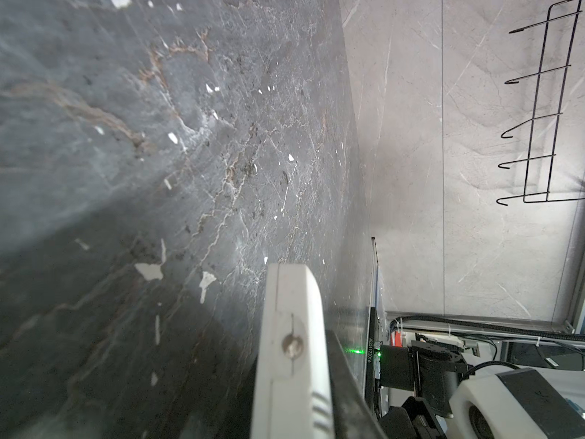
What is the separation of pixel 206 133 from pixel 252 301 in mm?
78

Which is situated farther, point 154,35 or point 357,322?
point 357,322

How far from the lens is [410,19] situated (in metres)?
0.457

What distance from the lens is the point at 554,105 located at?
0.445m

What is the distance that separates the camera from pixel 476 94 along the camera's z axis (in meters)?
0.478

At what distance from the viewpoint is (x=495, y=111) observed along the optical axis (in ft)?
1.577

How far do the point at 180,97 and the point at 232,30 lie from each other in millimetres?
59

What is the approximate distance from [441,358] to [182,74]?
1.551 ft

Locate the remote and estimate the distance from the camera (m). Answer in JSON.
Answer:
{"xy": [292, 323], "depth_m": 0.065}

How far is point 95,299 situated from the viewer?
0.064 meters

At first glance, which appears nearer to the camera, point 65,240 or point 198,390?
point 65,240

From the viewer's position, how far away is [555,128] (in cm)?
45.9

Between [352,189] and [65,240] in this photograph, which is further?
[352,189]

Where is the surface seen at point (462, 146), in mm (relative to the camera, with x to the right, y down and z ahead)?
(381, -153, 529)

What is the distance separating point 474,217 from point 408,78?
352 millimetres

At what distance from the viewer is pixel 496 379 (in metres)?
0.133

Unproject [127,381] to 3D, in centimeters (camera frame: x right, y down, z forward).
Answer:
(-4.5, 4.1, 7.1)

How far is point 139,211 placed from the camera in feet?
0.247
